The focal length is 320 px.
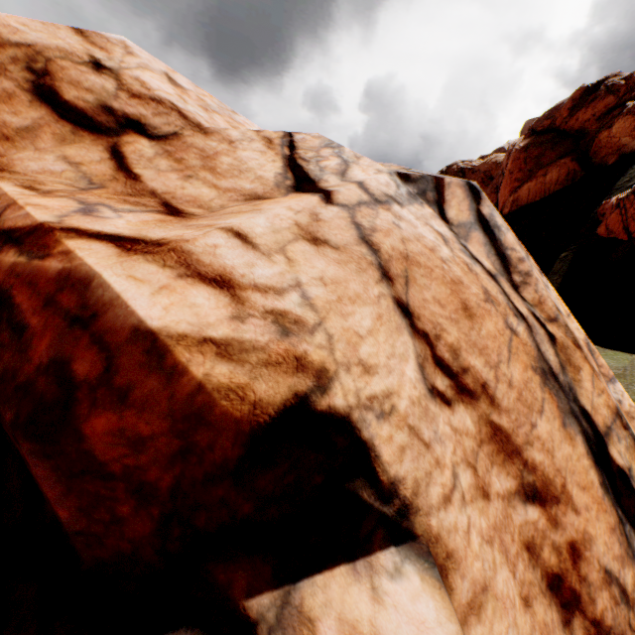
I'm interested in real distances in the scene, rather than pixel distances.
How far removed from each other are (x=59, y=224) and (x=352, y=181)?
364 cm

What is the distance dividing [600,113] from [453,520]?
118ft

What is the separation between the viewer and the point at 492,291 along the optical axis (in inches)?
193

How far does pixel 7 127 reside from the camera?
3.28m

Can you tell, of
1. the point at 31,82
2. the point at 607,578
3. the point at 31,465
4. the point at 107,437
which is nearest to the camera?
the point at 107,437

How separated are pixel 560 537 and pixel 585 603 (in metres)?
0.71

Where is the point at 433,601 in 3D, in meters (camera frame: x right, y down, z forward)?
(0.73, 1.79, 2.00)

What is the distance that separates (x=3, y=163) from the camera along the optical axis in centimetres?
316

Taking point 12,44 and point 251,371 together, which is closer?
point 251,371

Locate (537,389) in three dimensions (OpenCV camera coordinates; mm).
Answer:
(3139, 1027, 4535)

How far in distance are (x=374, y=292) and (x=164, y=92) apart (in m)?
4.09

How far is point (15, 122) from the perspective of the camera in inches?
131

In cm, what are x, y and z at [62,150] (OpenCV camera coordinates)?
(-278, -182, 345)

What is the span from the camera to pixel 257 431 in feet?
6.30

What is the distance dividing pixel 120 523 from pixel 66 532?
61cm

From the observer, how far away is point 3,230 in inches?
98.2

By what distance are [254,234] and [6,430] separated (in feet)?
8.11

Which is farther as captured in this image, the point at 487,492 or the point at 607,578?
the point at 607,578

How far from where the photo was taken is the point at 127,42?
4.49 m

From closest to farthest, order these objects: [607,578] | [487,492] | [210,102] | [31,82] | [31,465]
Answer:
[31,465] → [487,492] → [31,82] → [607,578] → [210,102]

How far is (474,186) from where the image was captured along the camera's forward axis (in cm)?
607

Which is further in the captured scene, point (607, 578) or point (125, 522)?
point (607, 578)

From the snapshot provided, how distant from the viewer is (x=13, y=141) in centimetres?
327
